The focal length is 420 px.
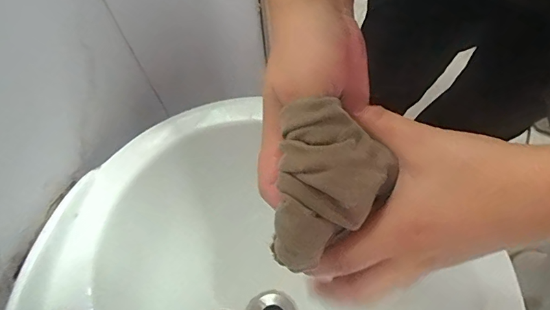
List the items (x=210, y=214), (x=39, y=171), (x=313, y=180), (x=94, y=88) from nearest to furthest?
(x=313, y=180) < (x=39, y=171) < (x=94, y=88) < (x=210, y=214)

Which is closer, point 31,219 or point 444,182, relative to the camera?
point 444,182

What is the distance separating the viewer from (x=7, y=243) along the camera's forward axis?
40.1 centimetres

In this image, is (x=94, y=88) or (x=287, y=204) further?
(x=94, y=88)

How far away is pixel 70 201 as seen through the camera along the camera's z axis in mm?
439

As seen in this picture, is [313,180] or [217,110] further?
[217,110]

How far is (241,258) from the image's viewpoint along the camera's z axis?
529 millimetres

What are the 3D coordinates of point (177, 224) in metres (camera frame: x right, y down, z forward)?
(-0.115, 0.083, 0.495)

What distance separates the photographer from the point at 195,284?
503 millimetres

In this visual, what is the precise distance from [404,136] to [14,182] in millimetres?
352

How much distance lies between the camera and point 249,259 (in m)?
0.531

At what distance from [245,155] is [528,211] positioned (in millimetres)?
349

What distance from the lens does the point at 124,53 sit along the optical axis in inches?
19.24

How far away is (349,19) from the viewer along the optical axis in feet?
0.955

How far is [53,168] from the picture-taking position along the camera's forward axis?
17.03 inches

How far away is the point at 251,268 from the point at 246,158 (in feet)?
0.461

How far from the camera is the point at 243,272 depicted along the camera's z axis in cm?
52.5

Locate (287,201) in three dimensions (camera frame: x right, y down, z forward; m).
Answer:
(0.007, 0.027, 0.240)

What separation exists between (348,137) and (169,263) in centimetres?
32.5

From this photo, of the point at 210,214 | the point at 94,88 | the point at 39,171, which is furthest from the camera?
the point at 210,214

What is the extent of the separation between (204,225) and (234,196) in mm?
51

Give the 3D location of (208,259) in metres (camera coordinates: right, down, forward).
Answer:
(-0.082, 0.129, 0.512)

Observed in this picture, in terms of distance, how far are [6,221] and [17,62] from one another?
0.497 feet
